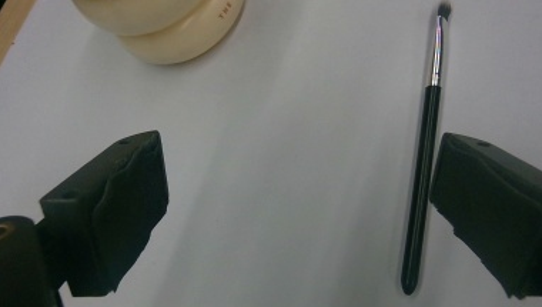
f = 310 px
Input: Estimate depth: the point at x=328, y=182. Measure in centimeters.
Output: Around 16.9 centimeters.
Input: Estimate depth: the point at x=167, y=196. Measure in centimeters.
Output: Around 9.6 centimeters.
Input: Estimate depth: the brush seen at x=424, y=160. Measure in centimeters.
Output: Around 15.5 centimeters.
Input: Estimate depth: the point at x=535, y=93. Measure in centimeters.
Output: Around 14.9 centimeters.
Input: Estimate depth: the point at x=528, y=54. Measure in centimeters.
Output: Around 15.5 centimeters.
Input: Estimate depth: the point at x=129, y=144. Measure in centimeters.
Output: Around 8.8 centimeters.
